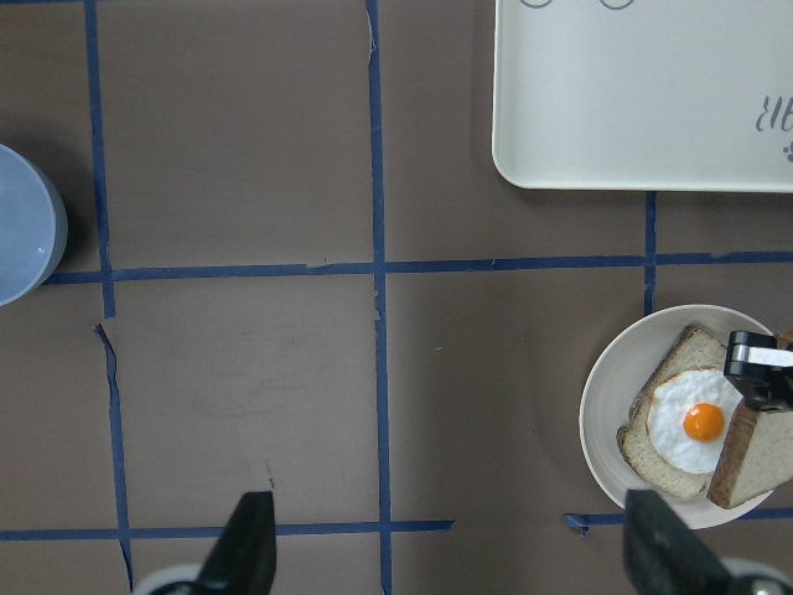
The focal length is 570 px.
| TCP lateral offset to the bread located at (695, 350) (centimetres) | 24.1 to the right |
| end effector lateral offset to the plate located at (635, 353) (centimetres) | 19.5 to the right |
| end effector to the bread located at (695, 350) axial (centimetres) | 33.8 |
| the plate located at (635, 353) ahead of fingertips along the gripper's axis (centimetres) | 35.3 |
